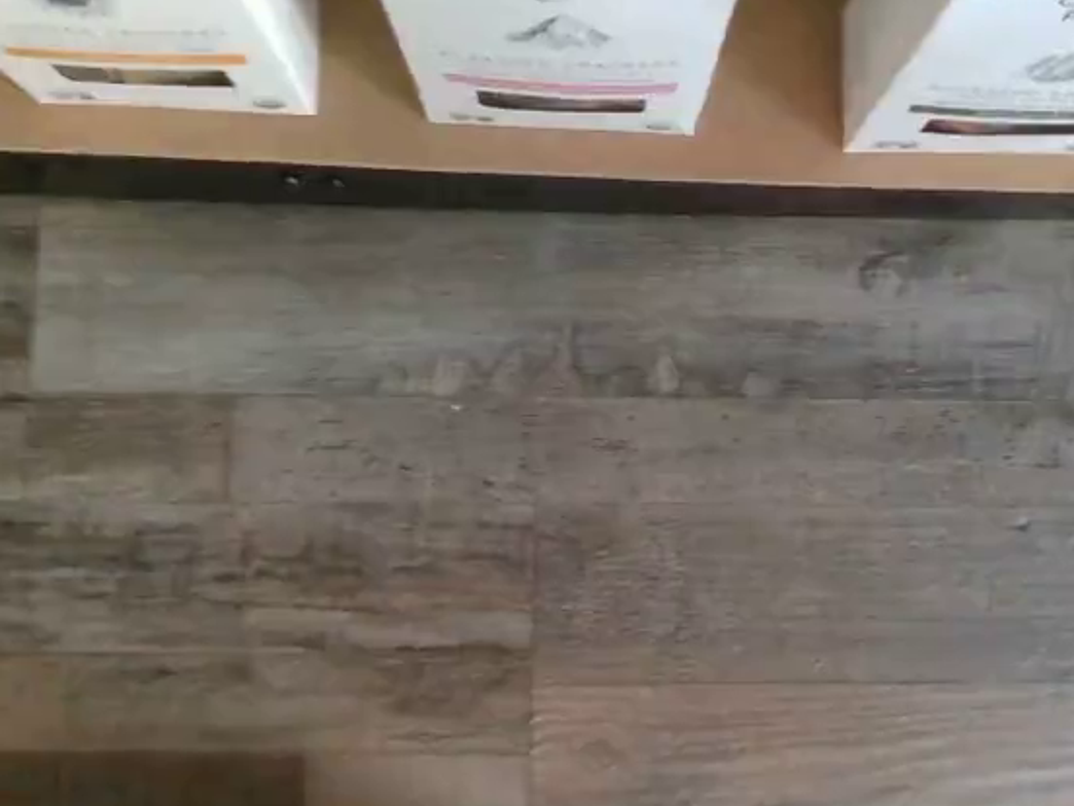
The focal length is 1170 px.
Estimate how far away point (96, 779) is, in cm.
56.2
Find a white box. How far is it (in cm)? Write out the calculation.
Pixel: (520, 37)
Edge pixels: (399, 41), (720, 41)
Size in pixels = 720 − 399 = 321 px
True size ≈ 11.8 cm
Depth = focal length × true size ÷ size in pixels = 1170 × 11.8 ÷ 321 = 43.0 cm
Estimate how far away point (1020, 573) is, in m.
0.597
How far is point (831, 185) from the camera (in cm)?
53.7
